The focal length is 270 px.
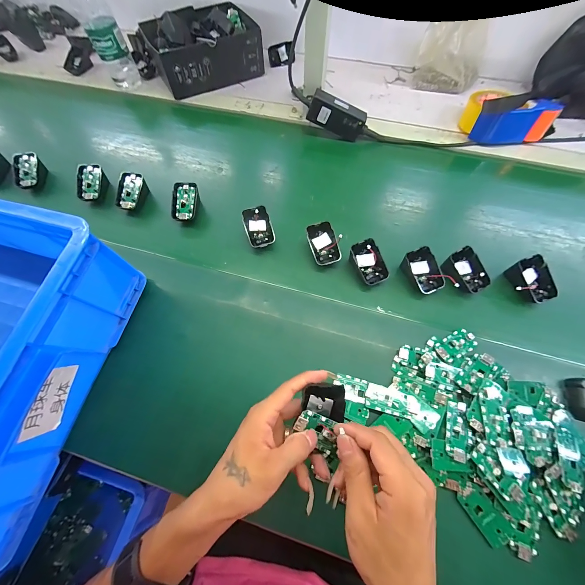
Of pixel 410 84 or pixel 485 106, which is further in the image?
pixel 410 84

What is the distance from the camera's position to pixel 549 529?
1.002 feet

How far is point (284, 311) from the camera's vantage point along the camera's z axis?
16.17 inches

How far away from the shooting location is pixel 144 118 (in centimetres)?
75.6

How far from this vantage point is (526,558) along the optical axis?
29.6cm

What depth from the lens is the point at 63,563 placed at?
0.514 metres

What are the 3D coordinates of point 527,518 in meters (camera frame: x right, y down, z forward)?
(0.265, 0.255, 0.306)

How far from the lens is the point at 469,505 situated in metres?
0.315

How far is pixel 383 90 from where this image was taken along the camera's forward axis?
0.654 meters

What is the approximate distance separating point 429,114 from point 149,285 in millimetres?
700

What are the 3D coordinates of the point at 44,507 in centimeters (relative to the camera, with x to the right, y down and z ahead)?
(-39.5, 34.2, 41.7)

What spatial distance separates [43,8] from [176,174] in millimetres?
870

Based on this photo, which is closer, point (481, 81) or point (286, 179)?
point (286, 179)

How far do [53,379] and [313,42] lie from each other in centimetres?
66.3

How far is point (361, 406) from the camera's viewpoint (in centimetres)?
35.2

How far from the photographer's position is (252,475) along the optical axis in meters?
0.226

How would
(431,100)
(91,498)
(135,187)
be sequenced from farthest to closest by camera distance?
(431,100) > (91,498) > (135,187)

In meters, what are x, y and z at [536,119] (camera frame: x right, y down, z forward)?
(0.466, -0.332, 0.516)

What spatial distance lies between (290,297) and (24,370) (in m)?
0.314

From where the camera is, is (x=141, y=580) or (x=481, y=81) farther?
(x=481, y=81)

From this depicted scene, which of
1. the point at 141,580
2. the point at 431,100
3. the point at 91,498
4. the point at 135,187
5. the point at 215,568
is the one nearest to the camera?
the point at 141,580

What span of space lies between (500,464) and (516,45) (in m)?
0.914

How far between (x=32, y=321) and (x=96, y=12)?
69.8 cm
